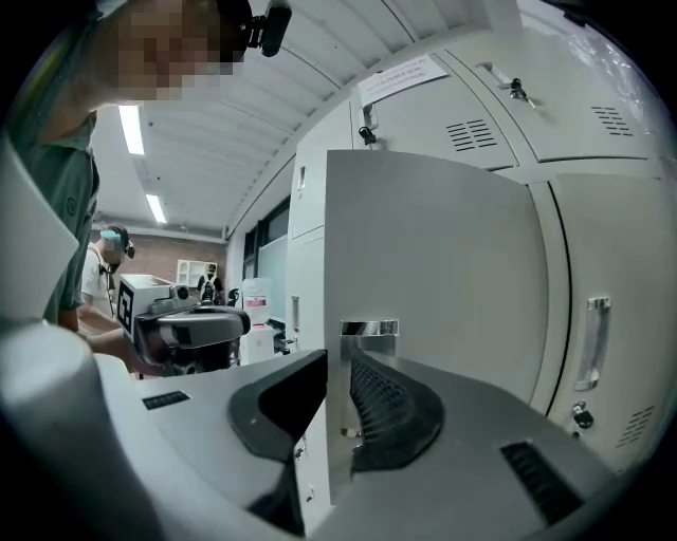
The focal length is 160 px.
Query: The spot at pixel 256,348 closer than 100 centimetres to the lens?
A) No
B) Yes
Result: A
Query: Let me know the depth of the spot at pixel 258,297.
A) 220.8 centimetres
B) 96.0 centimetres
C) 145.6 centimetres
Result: C
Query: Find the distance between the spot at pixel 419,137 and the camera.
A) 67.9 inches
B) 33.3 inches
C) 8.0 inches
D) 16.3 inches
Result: C
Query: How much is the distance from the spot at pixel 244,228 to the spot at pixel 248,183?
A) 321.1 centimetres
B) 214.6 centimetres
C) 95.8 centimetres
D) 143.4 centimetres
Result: D
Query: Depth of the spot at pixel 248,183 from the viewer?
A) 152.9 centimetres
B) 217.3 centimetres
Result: B
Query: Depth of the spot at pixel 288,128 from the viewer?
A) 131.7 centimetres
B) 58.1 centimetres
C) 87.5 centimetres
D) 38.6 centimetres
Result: A
